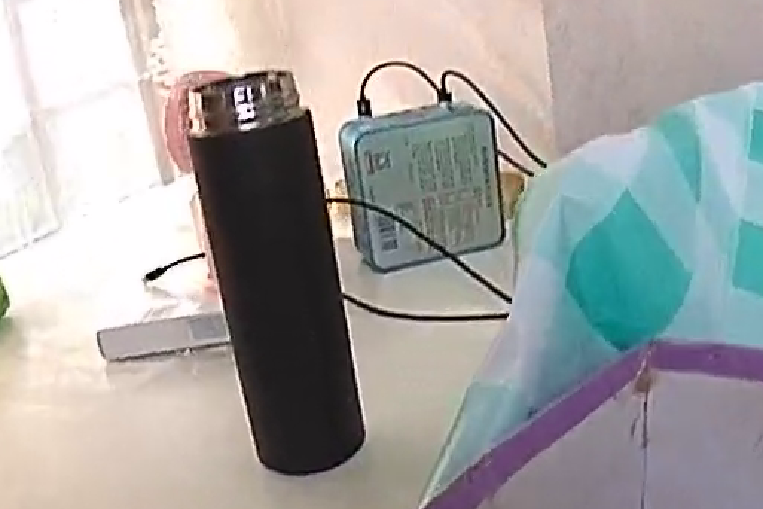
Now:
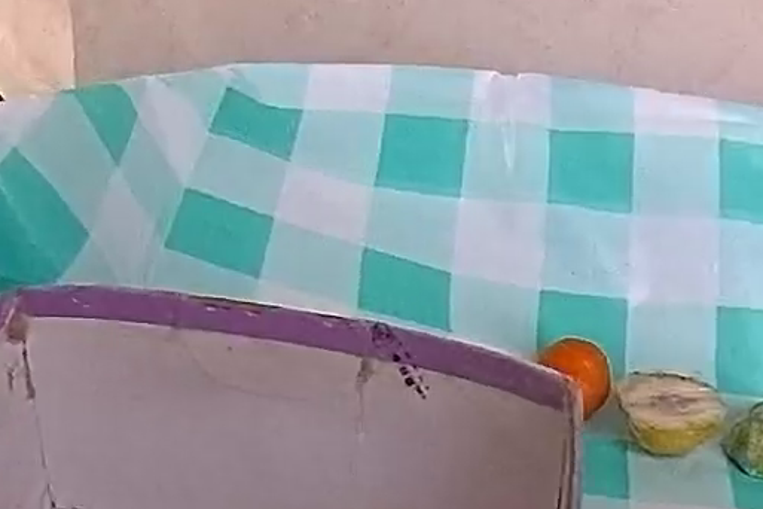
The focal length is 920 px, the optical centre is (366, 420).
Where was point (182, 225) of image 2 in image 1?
[744, 260]
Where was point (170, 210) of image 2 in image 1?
[733, 245]
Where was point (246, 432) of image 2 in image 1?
out of view
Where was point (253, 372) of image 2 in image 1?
out of view
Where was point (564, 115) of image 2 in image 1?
out of view
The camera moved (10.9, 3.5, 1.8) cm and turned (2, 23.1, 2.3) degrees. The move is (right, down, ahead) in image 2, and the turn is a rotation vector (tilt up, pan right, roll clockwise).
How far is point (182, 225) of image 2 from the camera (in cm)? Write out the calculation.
In image 1: (744, 260)
Lens distortion: too large to triangulate
Estimated depth ≈ 51.1 cm
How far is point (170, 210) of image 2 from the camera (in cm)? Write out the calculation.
In image 1: (733, 245)
Lens distortion: too large to triangulate
Estimated depth ≈ 51.1 cm
